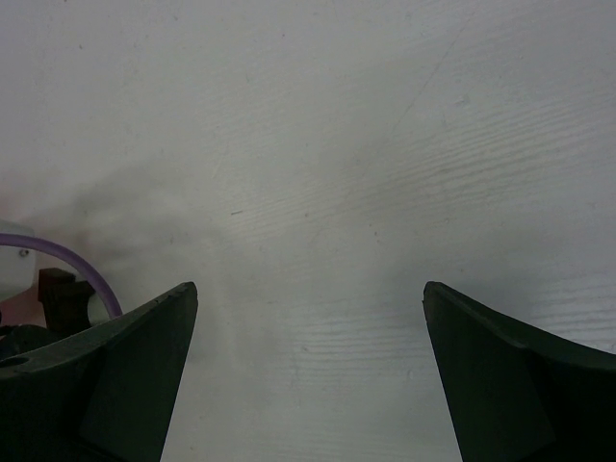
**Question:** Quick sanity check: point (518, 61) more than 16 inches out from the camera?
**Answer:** nope

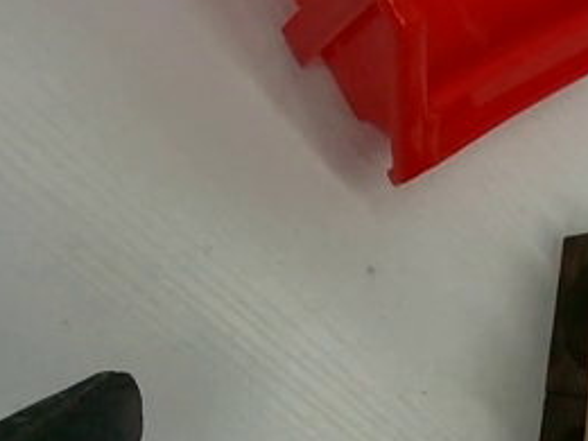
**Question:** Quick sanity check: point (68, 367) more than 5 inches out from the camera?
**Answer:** yep

